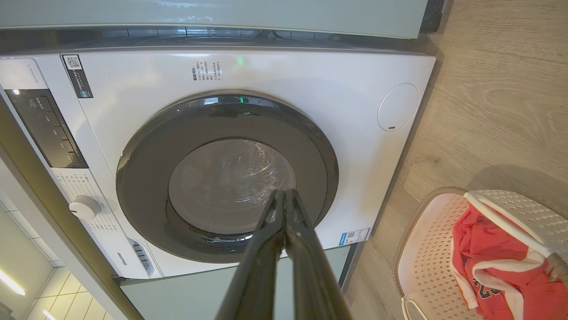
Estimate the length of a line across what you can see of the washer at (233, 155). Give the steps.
Actual size ≈ 83.6 cm
Edge pixels: (43, 162), (402, 149)
Size in pixels = √((402 - 43)² + (162 - 149)²) = 359 px
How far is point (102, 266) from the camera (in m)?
0.584
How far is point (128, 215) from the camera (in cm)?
47.6
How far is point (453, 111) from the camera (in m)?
0.466
